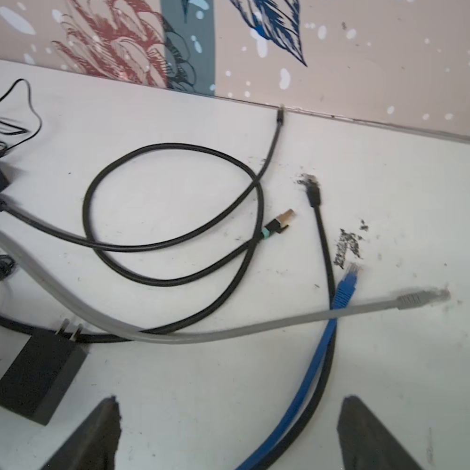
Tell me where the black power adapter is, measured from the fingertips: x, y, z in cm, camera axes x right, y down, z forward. [-12.8, 4.3, 11.9]
